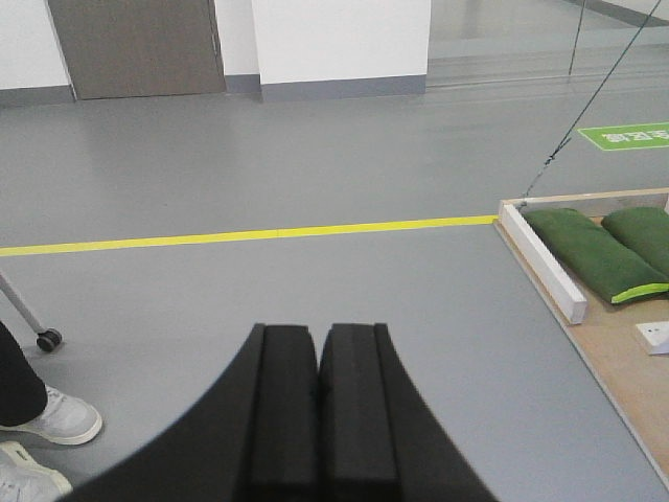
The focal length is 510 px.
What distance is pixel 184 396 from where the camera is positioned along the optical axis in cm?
121.8

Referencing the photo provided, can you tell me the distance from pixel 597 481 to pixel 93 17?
311.6cm

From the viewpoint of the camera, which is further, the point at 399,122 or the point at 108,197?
the point at 399,122

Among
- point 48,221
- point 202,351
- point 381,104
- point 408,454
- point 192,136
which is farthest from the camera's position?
point 381,104

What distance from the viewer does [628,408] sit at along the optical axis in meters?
1.11

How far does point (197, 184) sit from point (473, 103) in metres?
1.55

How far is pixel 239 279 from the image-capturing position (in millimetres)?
1584

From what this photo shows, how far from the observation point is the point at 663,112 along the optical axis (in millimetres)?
2547

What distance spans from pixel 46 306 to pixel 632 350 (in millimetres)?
1571

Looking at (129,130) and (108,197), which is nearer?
(108,197)

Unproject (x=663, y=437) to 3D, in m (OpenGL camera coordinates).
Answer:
(0.688, -0.420, -1.040)

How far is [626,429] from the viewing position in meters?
1.08

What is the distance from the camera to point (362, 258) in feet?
5.39

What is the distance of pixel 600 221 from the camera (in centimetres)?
170.2

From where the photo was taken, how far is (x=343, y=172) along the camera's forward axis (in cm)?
217.7

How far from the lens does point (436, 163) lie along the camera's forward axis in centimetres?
218.9

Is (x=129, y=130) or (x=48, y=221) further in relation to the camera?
(x=129, y=130)

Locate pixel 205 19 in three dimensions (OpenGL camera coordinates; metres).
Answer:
(-0.652, 1.182, -2.940)

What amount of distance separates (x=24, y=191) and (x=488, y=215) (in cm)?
185.7

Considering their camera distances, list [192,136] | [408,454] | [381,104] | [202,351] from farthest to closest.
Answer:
[381,104] > [192,136] > [202,351] > [408,454]

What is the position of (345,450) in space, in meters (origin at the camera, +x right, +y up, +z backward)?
(0.004, -0.038, -0.090)

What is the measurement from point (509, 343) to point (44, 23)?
116.29 inches

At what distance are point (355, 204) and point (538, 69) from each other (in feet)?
6.06
